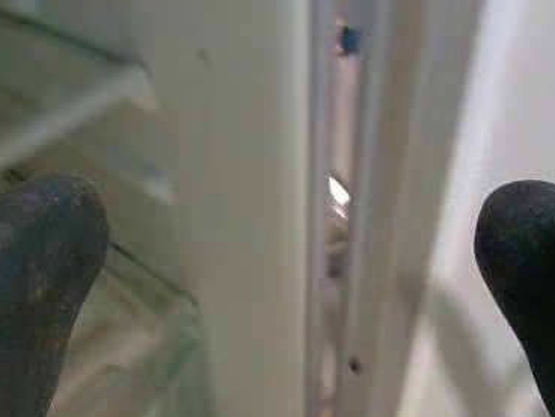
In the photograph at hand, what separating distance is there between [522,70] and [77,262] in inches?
6.34

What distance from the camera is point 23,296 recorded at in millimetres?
70

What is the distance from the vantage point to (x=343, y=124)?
26.8 centimetres

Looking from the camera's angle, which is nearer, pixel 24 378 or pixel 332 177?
pixel 24 378

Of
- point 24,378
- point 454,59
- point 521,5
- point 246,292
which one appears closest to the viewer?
point 24,378

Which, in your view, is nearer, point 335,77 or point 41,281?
point 41,281

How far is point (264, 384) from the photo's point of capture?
48.1 cm

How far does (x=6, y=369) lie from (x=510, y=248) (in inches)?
2.74

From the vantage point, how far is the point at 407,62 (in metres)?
0.229

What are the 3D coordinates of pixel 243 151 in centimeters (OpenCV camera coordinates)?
(-1.8, -2.8, 31.4)

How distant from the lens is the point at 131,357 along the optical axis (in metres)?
0.416

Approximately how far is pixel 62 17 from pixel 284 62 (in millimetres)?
146

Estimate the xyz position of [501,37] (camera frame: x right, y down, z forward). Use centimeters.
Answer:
(7.2, -5.5, 20.0)

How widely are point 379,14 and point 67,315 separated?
0.173m

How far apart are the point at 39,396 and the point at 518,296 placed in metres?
0.069

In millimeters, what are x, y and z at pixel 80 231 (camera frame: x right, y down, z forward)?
(-29, 3, 89)

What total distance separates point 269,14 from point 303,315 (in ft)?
0.657

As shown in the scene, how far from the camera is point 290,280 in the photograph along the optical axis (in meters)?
0.366

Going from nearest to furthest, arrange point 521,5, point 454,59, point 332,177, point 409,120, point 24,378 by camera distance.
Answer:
point 24,378, point 521,5, point 454,59, point 409,120, point 332,177

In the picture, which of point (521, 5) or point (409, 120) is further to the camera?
point (409, 120)

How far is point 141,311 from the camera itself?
0.408 m

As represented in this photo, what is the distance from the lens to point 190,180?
0.359 meters

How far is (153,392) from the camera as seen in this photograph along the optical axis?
1.542 feet
